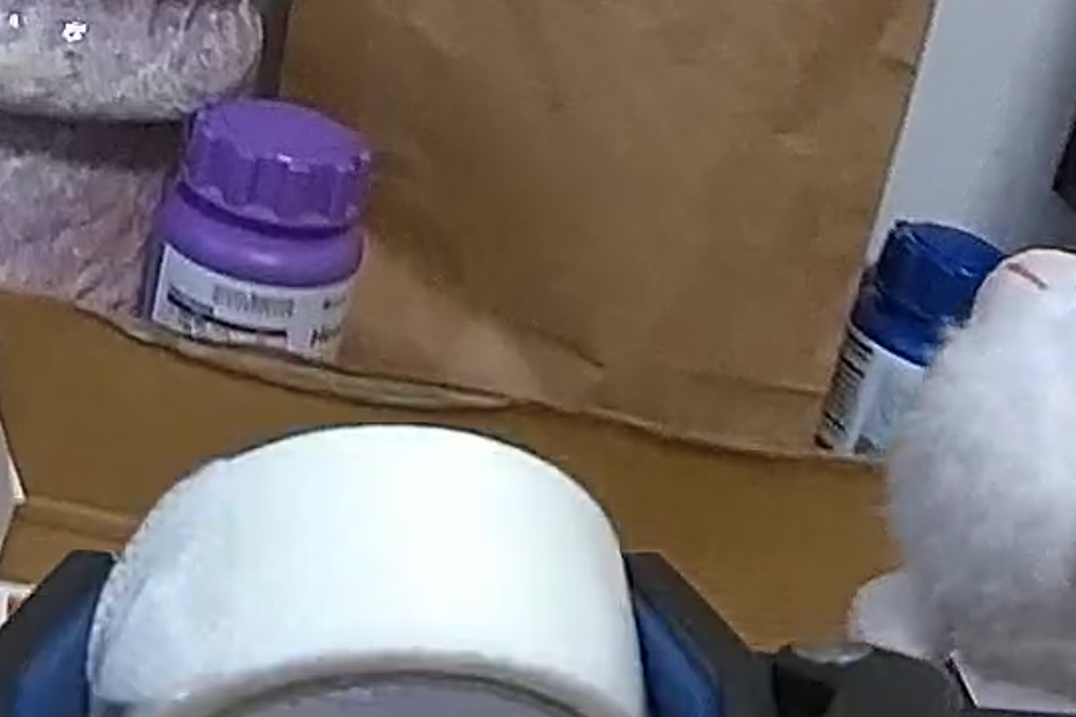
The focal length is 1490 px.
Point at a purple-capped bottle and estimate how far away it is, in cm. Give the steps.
Position in the image: (254, 263)
Edge pixels: (162, 208), (363, 240)
Size in the image = √((363 - 162)² + (240 - 208)²) = 204 px
True size ≈ 6.0 cm
Depth = focal length · true size / size in the image = 1490 · 6.0 / 204 = 43.8 cm
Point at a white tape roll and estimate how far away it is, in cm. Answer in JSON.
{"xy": [363, 650], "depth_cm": 11.3}
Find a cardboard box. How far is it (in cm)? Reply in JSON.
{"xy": [32, 425], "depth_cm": 38.5}
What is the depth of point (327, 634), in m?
0.115
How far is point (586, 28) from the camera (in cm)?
44.4
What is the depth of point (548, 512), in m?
0.129
